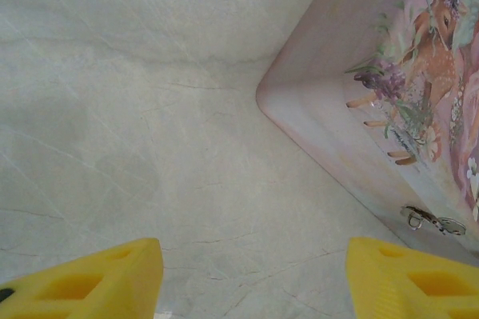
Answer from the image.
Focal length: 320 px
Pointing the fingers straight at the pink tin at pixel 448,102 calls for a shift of 9.9 cm to the right and 1.8 cm up.
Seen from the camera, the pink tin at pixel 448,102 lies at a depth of 15.8 cm.
